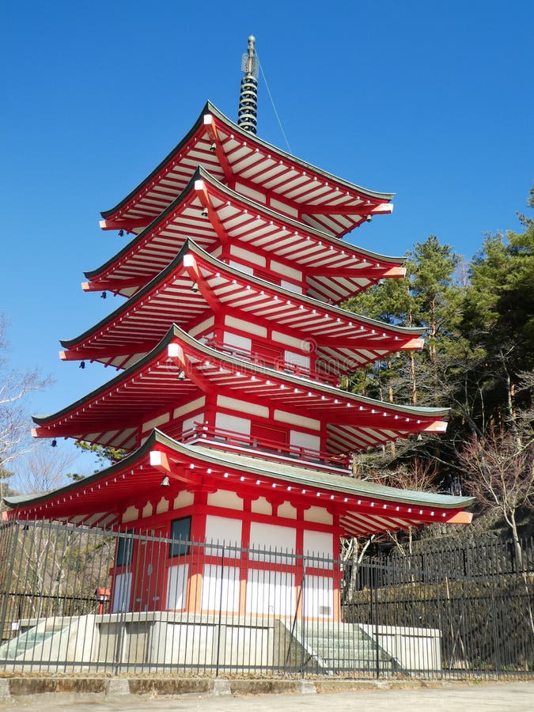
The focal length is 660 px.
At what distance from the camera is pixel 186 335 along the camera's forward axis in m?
15.4

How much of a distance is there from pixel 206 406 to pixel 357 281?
8075 millimetres

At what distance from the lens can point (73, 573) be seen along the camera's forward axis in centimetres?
4422

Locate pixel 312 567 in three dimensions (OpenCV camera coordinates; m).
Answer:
(1.19, 5.48, 16.97)

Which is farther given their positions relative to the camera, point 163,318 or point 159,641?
point 163,318

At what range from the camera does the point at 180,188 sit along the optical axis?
21672mm

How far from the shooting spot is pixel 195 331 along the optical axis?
64.0ft

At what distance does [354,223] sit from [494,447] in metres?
16.3

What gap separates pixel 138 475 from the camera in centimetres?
1560

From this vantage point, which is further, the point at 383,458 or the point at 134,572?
the point at 383,458

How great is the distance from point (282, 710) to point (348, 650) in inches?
233

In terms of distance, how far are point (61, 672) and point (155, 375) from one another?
790 centimetres

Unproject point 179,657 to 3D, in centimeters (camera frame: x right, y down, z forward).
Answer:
(-165, 567, 1230)

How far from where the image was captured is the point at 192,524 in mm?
15859

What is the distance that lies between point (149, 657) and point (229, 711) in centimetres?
561

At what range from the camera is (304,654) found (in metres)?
13.5

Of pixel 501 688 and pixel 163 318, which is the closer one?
pixel 501 688

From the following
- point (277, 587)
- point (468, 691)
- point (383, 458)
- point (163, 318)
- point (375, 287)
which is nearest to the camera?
point (468, 691)

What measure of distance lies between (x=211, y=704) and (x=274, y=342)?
11776mm

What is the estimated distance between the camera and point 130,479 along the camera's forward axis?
16.1 metres

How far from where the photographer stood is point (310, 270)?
21844 millimetres

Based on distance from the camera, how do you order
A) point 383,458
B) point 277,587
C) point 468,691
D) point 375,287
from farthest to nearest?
1. point 375,287
2. point 383,458
3. point 277,587
4. point 468,691

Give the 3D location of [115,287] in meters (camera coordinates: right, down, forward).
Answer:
(-5.34, -2.40, 23.03)
